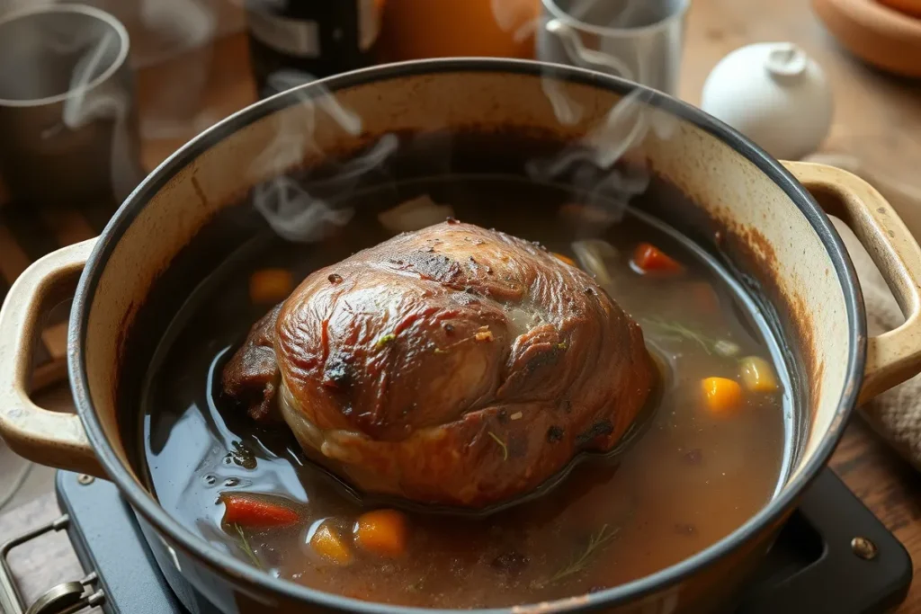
the onion piece located at x=415, y=215 vs the diced vegetable located at x=256, y=511 closest:
the diced vegetable
the white ceramic jar located at x=772, y=98 vs the browned meat located at x=449, y=365 closest:
the browned meat
size winner the onion piece located at x=415, y=215 or the browned meat located at x=449, y=365:
the browned meat
breadth of the white ceramic jar located at x=772, y=98:
0.06 metres
the diced vegetable located at x=256, y=511 longest visible dimension:
0.03 metres
